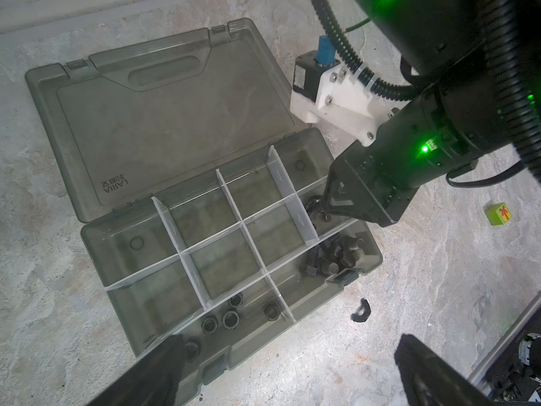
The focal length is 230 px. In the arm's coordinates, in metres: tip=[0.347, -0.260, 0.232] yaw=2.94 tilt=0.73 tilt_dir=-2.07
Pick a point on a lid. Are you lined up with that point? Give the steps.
Lid: pixel (152, 112)
Spot straight below the gripper: (251, 290)
Offset right in the image: about -0.141 m
Offset up in the image: about 0.219 m
Image right, in the arm's axes = (cos(yaw), sin(yaw)) = (cos(2.94), sin(2.94)) = (-0.980, 0.200)
Image up, in the arm's axes = (-sin(yaw), cos(yaw)) = (-0.200, -0.980)
Move = offset right * image right + offset up * image up = -0.141 * (-0.980, 0.200) + 0.219 * (-0.200, -0.980) = (0.094, -0.243) m
Goal = tip + move = (0.347, -0.260) + (0.094, -0.243) = (0.441, -0.503) m
Length of the move = sqrt(0.094^2 + (-0.243)^2) = 0.261 m
Lined up (within 0.02 m)? 0.261 >= 0.02, so no
